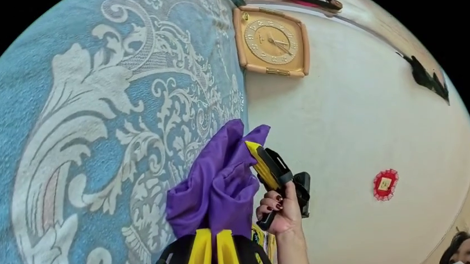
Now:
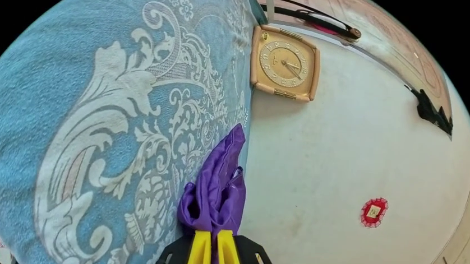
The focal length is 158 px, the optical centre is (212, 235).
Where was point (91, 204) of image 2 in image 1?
[79, 228]
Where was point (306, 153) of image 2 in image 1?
[309, 130]
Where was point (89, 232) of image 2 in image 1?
[83, 258]
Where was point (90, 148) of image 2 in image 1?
[64, 166]
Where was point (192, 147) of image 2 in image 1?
[188, 139]
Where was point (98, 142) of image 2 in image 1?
[73, 156]
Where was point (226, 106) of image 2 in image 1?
[219, 92]
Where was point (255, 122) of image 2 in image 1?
[252, 104]
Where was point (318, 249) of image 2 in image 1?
[332, 227]
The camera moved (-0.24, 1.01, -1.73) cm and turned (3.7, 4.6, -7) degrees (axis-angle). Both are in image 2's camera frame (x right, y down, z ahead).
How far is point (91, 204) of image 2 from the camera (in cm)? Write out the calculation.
Match in image 1: (79, 228)
Lens distortion: too large to triangulate
Estimated depth ≈ 7.9 cm
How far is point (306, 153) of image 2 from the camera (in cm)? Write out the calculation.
Match in image 1: (309, 130)
Lens distortion: too large to triangulate
Estimated depth ≈ 83.8 cm
